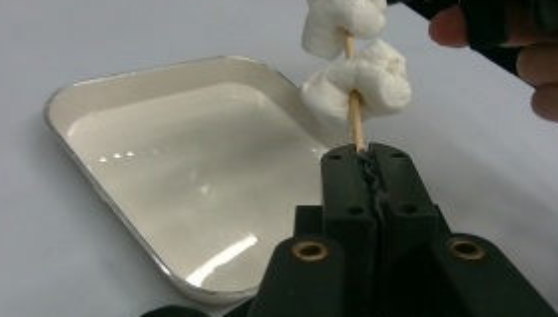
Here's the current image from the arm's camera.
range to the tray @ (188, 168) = 23.7 centimetres
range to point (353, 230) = 7.8 centimetres
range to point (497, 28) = 18.1 centimetres
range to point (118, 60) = 29.4 centimetres
